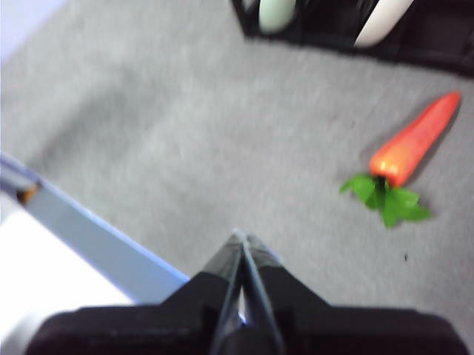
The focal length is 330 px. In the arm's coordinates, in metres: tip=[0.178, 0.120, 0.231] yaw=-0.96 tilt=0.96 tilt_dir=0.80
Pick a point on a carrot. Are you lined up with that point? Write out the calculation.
Carrot: at (395, 162)
Going straight down, the gripper lands at: (303, 326)
Offset right in the picture: about 0.109 m
Offset up in the picture: about 0.141 m
Picture right, in the arm's axes = (cos(yaw), sin(yaw)) = (cos(-0.96), sin(-0.96)) = (0.574, -0.819)
Picture up, in the arm's axes = (-sin(yaw), cos(yaw)) = (0.819, 0.574)
Move = offset right * picture right + offset up * picture up = 0.109 * (0.574, -0.819) + 0.141 * (0.819, 0.574) = (0.178, -0.008) m
Target = tip + move = (0.178, 0.120) + (0.178, -0.008) = (0.356, 0.112) m
Length of the move = sqrt(0.178^2 + (-0.008)^2) = 0.178 m
Lined up (within 0.02 m)? 0.178 >= 0.02, so no
